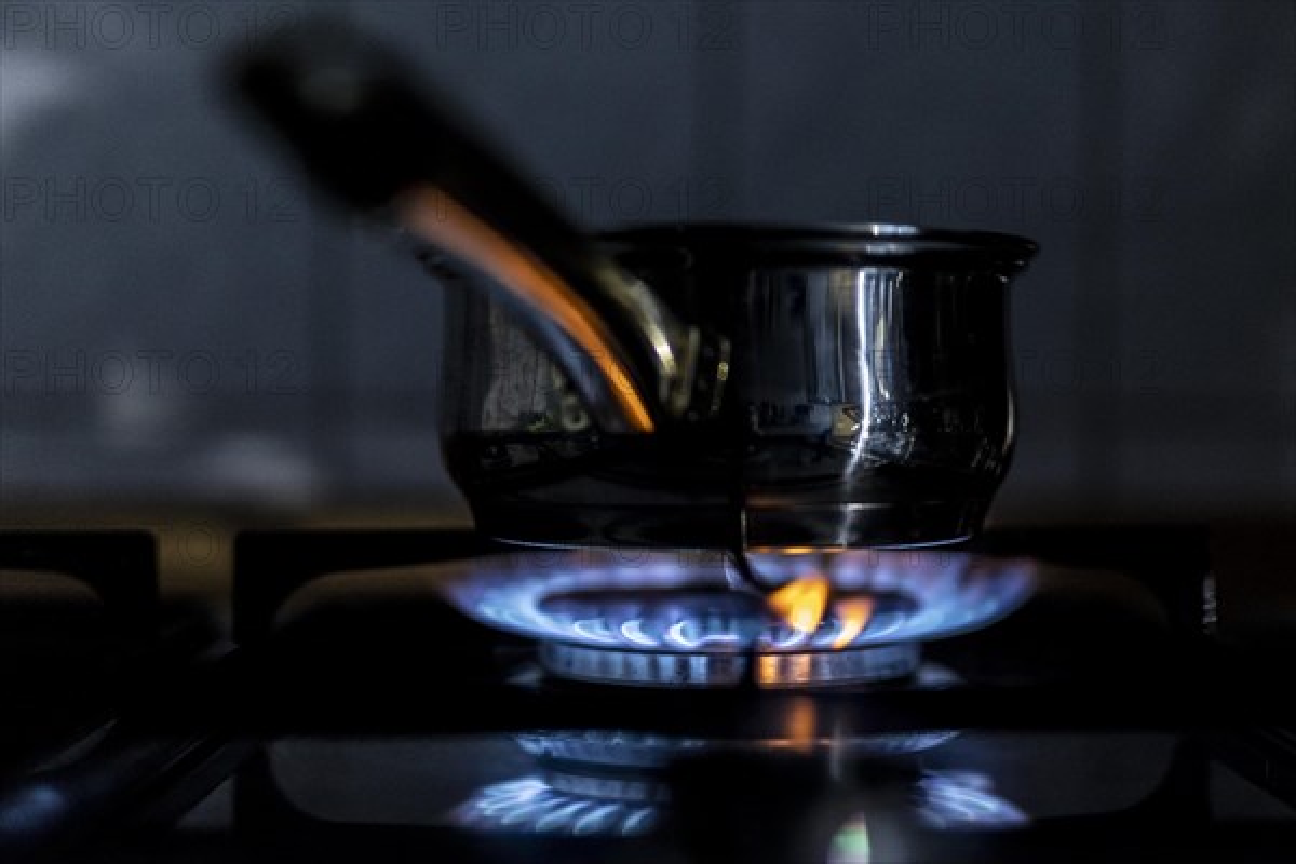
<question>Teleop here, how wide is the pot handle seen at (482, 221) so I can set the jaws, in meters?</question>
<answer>0.020 meters</answer>
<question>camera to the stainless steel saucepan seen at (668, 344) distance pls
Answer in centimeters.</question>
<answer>48.8 centimeters</answer>
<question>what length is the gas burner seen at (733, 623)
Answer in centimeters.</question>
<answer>14.2 centimeters</answer>
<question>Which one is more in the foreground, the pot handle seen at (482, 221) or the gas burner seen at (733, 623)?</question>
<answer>the pot handle</answer>
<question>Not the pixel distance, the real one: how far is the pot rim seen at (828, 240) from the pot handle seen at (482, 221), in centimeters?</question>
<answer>9.4 centimeters</answer>
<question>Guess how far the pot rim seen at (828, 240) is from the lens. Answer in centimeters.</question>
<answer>51.0 centimeters</answer>
